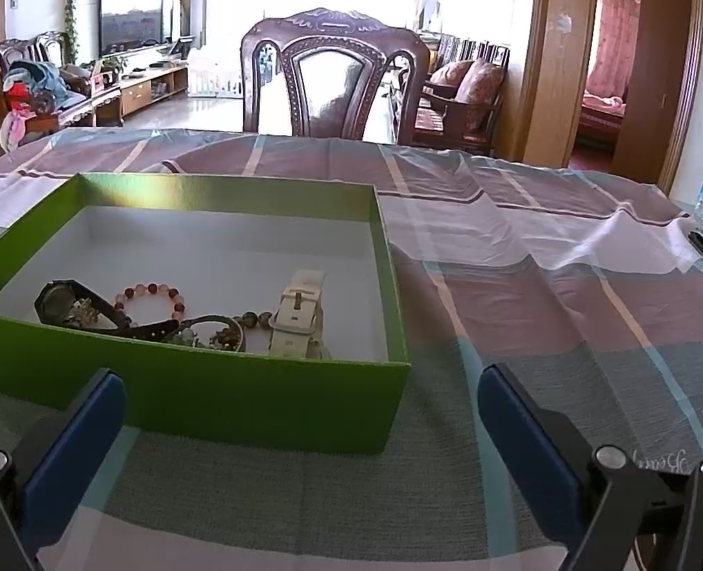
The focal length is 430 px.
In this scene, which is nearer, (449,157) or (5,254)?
(5,254)

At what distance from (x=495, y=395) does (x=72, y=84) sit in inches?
142.48

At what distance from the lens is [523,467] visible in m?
0.09

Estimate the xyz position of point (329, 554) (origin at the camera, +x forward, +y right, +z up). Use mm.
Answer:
(173, -7, -128)

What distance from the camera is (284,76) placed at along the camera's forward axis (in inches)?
35.75

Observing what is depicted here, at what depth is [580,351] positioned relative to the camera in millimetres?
298

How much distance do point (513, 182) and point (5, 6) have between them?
3.58 m

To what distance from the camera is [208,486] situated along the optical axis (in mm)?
192

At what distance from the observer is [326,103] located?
0.93 meters

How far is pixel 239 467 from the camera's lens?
0.21 meters

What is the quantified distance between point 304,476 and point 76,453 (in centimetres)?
15.2

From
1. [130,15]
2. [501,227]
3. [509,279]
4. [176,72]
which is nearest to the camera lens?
[509,279]

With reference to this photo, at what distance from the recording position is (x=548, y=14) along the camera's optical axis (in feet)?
5.28

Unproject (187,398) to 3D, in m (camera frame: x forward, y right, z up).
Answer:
(0.192, -0.078, -0.056)

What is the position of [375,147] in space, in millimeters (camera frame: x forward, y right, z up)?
(668, 42, 223)

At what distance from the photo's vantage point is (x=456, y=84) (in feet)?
8.97

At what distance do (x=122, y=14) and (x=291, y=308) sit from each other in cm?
470.3

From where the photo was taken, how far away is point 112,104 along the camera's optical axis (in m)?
3.06

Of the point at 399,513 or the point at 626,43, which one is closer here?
the point at 399,513

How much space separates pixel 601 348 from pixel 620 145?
10.574ft

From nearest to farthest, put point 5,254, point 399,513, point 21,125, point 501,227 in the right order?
point 399,513 → point 5,254 → point 501,227 → point 21,125

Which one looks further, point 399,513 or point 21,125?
point 21,125

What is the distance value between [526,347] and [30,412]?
34.6cm
